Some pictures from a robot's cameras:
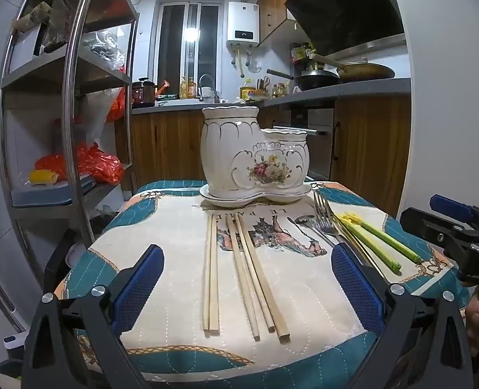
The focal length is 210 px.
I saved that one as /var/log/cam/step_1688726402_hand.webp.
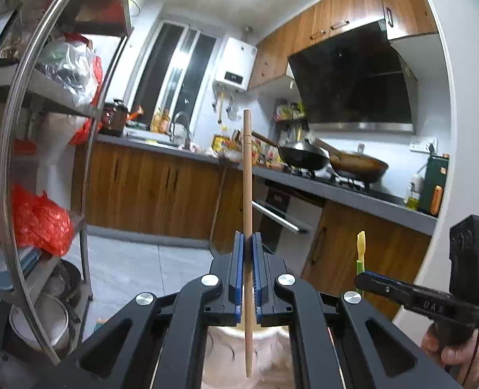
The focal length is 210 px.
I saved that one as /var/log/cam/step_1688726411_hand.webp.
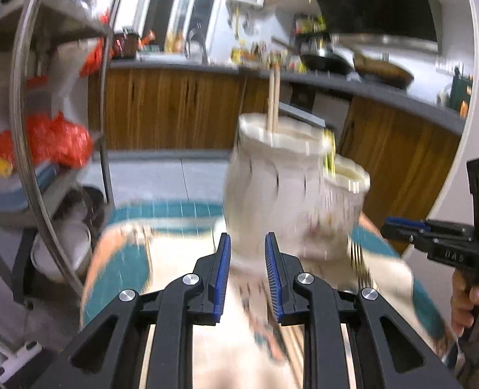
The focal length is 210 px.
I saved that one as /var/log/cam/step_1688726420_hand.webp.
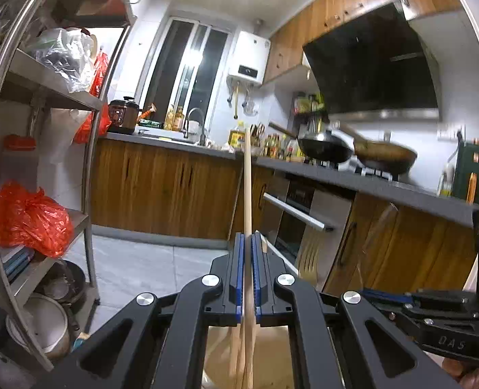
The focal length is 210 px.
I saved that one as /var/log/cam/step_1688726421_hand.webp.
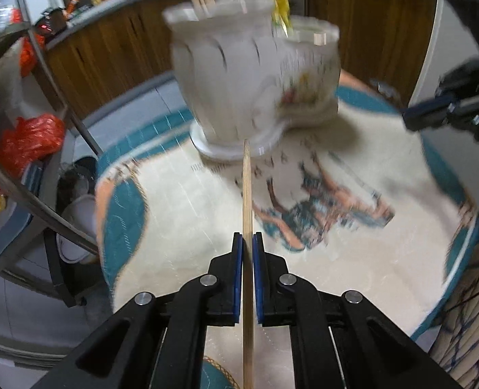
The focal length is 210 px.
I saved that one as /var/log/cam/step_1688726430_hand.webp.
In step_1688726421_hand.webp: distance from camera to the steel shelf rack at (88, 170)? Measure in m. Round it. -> The z-distance from the camera to the steel shelf rack at (88, 170) is 0.63 meters.
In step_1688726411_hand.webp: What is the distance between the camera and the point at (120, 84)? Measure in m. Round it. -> Along the camera's viewing axis, the point at (120, 84) is 1.50 meters out.
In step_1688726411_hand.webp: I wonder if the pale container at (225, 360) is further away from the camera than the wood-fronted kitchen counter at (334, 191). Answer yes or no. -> No.
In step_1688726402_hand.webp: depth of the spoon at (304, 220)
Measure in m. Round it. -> Seen from the camera, the spoon at (304, 220) lies at a depth of 0.28 meters.
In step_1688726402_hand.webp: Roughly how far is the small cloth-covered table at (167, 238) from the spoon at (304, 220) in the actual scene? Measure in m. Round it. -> Measured in 3D, the distance from the small cloth-covered table at (167, 238) to the spoon at (304, 220) is 0.18 meters.
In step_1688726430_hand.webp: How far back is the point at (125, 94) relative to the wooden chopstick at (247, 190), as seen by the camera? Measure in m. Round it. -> Behind the wooden chopstick at (247, 190), at a greater camera distance, sits the point at (125, 94), by 1.13 meters.
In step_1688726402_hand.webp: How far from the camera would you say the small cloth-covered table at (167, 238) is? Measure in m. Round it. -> Along the camera's viewing axis, the small cloth-covered table at (167, 238) is 0.24 meters out.
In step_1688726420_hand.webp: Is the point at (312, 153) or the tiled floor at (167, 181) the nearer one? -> The point at (312, 153) and the tiled floor at (167, 181) differ in depth, and the closer of them is the point at (312, 153).
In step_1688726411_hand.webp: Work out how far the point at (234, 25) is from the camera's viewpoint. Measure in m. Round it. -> The point at (234, 25) sits 1.85 meters from the camera.
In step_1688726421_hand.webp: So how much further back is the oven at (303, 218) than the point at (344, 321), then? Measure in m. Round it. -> The difference in camera distance, the oven at (303, 218) minus the point at (344, 321), is 0.69 meters.
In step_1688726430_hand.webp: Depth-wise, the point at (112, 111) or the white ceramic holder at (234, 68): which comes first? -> Between the point at (112, 111) and the white ceramic holder at (234, 68), the one more in the foreground is the white ceramic holder at (234, 68).
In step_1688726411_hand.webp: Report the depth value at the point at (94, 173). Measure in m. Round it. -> The point at (94, 173) has a depth from the camera of 1.27 meters.
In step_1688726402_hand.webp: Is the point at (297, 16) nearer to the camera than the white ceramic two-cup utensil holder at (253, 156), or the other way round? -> Between the white ceramic two-cup utensil holder at (253, 156) and the point at (297, 16), the one that comes first in depth is the white ceramic two-cup utensil holder at (253, 156).
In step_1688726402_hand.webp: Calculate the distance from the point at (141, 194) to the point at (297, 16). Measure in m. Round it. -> The estimated distance from the point at (297, 16) to the point at (141, 194) is 1.73 meters.
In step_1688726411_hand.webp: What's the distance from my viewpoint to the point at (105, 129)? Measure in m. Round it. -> The estimated depth of the point at (105, 129) from the camera is 1.30 meters.
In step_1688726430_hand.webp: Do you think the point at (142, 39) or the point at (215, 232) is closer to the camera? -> The nearer to the camera, of the point at (142, 39) and the point at (215, 232), is the point at (215, 232).
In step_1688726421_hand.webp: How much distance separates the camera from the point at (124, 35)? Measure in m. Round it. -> The point at (124, 35) appears at a camera distance of 0.54 meters.
